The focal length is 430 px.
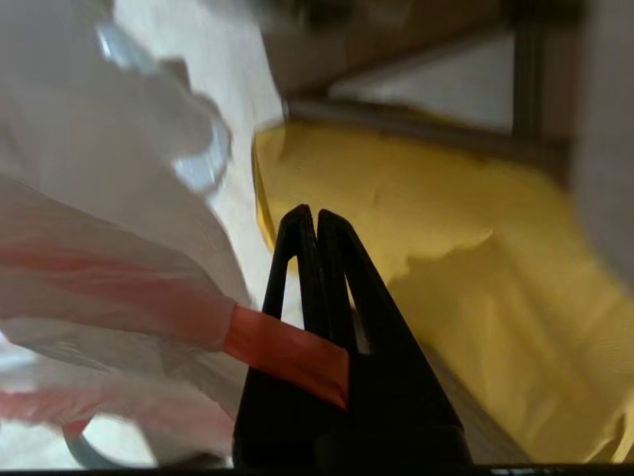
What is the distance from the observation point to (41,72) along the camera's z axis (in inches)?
12.17

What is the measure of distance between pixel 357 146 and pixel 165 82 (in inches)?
6.91

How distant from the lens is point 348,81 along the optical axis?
454 mm

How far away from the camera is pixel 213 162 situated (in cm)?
41.9

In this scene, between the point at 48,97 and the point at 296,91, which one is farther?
the point at 296,91

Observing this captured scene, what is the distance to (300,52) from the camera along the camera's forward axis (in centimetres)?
41.5

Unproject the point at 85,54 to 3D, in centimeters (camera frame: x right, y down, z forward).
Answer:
(-18.3, -14.4, 31.9)

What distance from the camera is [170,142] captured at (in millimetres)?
386

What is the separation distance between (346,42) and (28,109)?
0.981ft

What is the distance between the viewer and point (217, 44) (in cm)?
37.1

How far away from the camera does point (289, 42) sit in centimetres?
40.5

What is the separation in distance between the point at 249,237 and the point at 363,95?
0.637 ft

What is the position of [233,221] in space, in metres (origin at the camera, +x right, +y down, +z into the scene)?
(-0.094, -0.018, 0.461)

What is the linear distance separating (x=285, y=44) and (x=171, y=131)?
137mm

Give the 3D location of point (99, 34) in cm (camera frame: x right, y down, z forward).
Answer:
(-17.1, -16.0, 31.8)

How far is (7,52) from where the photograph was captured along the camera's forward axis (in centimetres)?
29.3

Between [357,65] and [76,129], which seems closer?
[76,129]

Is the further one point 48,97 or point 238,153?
point 238,153

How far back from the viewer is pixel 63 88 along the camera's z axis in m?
0.322

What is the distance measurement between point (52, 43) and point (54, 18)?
17mm

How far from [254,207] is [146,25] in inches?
7.88
